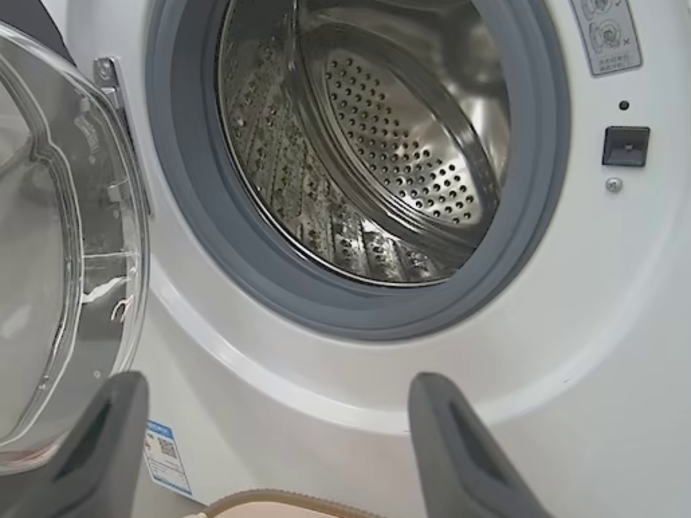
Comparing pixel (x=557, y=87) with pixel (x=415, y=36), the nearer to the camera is pixel (x=557, y=87).
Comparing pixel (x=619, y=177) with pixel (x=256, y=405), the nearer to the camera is pixel (x=619, y=177).
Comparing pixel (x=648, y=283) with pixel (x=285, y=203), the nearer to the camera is pixel (x=648, y=283).
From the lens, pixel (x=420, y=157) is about 78.7 centimeters away.
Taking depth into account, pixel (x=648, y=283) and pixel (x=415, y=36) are 42.0 centimeters apart.
